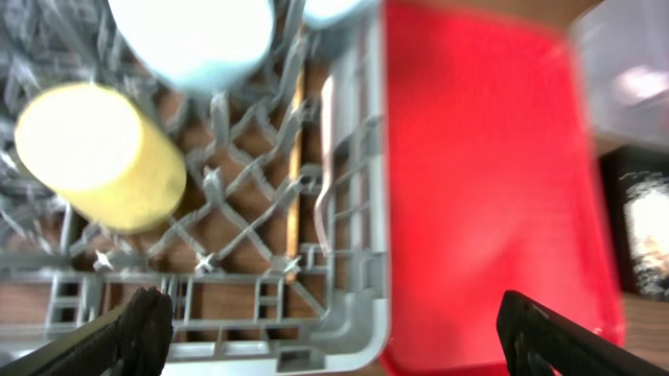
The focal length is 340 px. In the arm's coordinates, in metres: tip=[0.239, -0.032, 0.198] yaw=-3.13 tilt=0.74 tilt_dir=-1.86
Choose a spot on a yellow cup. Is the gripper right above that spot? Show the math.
Yellow cup: at (98, 156)
Going straight down, the gripper lands at: (269, 283)
Gap right in the image ≈ -0.099 m
Gap up in the image ≈ 0.066 m
Image right, in the arm's axes = (cos(yaw), sin(yaw)) = (cos(-3.13), sin(-3.13)) = (-1.000, -0.012)
Image up, in the arm's axes = (-sin(yaw), cos(yaw)) = (0.012, -1.000)
Move = gap right · image right + gap up · image up = -0.099 · (-1.000, -0.012) + 0.066 · (0.012, -1.000) = (0.100, -0.065) m
Goal = tip + move = (0.239, -0.032) + (0.100, -0.065) = (0.339, -0.097) m
Length of the move = √(0.100² + (-0.065)²) = 0.119 m
Lined up (within 0.02 m)? 0.119 ≥ 0.02, so no
